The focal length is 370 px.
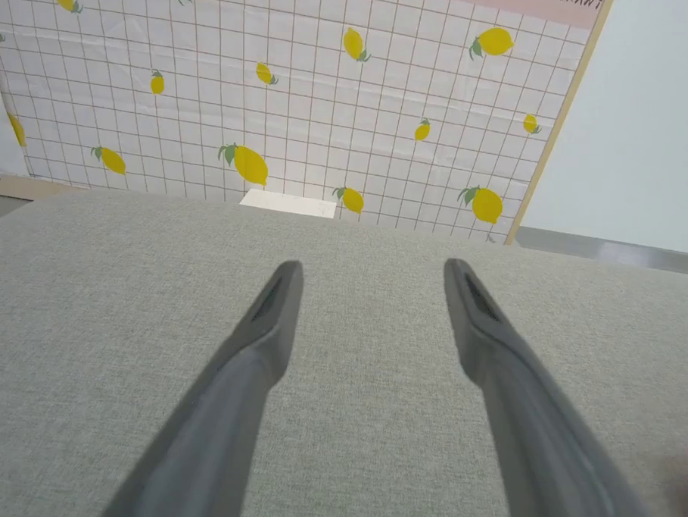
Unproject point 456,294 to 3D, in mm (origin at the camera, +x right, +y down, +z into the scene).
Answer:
(29, 9, 96)

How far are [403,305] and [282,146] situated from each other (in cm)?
66.8

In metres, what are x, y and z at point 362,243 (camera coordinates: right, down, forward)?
(0.018, -0.016, 0.375)

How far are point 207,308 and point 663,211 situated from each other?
1.351m

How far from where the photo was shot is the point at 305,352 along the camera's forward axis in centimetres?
24.4

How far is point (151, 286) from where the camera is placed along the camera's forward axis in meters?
0.280

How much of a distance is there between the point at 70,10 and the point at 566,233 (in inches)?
54.59

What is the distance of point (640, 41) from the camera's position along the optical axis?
0.827 metres

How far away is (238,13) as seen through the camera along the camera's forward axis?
0.711 m

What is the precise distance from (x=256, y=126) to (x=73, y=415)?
75.1 centimetres

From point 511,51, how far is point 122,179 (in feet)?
3.114

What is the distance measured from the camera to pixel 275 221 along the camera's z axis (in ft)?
1.278

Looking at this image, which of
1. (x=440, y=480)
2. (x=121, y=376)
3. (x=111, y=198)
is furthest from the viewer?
(x=111, y=198)

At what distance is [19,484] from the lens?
0.165m

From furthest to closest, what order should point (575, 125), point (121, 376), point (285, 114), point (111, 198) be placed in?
1. point (575, 125)
2. point (285, 114)
3. point (111, 198)
4. point (121, 376)

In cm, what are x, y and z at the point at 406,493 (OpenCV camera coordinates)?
(3.0, 11.5, 18.2)

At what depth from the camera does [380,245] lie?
14.88 inches

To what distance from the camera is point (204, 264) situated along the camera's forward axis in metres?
0.309

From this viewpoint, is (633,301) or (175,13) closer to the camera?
(633,301)

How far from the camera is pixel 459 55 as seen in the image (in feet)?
2.387

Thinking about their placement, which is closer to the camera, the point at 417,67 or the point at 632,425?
the point at 632,425

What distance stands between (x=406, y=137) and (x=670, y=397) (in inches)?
27.39

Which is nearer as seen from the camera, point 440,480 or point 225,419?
point 225,419
